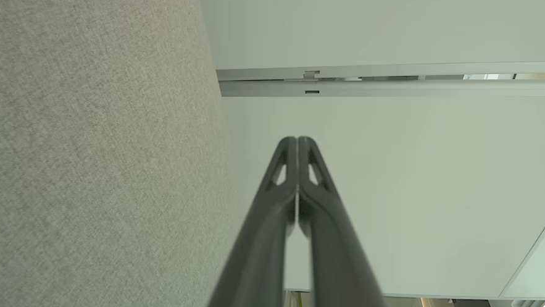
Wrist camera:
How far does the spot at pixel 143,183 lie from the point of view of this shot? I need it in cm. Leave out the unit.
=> 23.8
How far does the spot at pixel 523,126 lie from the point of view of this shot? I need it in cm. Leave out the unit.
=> 67.0
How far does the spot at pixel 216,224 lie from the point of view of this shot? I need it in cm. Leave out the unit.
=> 38.3
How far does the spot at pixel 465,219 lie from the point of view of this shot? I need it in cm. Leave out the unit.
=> 89.0
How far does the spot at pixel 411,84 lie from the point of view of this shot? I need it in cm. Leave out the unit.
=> 66.2
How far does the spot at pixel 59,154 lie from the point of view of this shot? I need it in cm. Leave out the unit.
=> 16.7
